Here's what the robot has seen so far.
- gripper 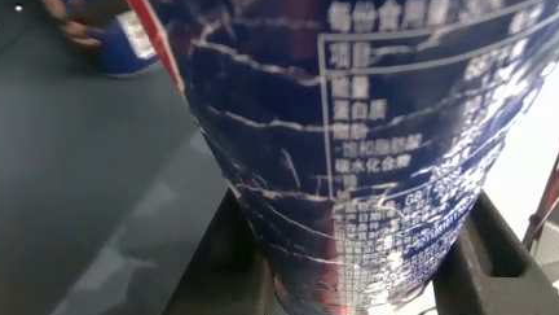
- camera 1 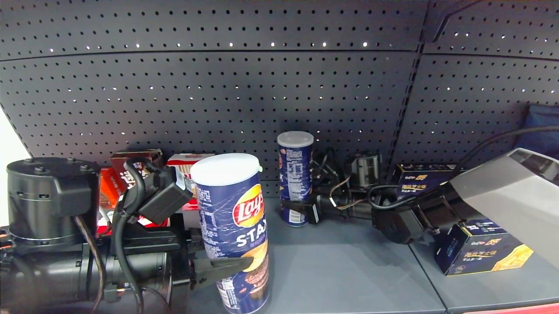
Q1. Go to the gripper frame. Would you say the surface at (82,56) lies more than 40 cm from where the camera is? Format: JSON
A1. {"estimate": false}

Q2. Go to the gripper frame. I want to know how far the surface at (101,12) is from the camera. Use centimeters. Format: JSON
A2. {"estimate_cm": 22.4}

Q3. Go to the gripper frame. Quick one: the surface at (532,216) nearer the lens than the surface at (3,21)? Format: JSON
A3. {"estimate": false}

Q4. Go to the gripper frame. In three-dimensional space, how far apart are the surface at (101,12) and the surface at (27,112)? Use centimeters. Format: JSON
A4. {"estimate_cm": 7.8}

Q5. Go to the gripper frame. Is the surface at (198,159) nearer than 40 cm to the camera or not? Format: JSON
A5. {"estimate": true}

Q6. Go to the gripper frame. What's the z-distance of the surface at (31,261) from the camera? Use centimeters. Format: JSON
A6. {"estimate_cm": 21.7}

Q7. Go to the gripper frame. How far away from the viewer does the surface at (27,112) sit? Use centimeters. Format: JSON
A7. {"estimate_cm": 25.4}

